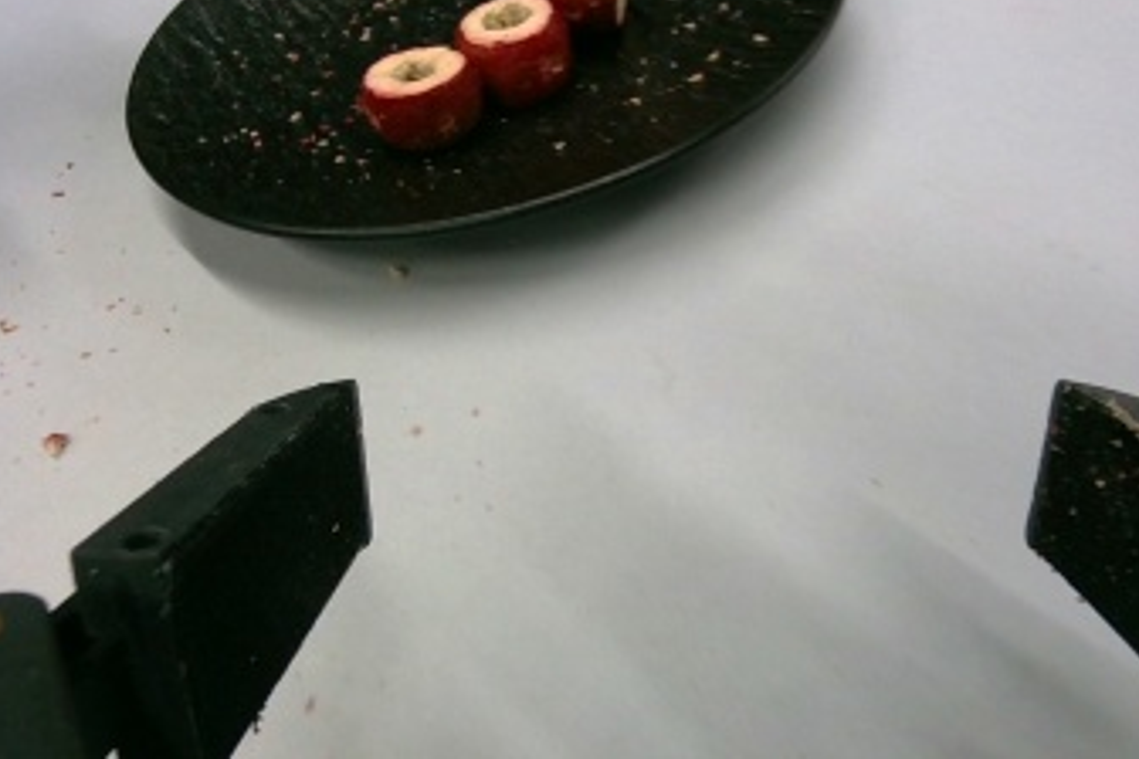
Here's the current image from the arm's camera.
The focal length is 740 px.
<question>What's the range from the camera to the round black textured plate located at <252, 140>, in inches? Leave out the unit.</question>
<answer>7.7</answer>
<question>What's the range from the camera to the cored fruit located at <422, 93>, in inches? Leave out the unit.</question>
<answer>6.9</answer>
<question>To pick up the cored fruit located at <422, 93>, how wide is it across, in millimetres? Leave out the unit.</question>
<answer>29</answer>
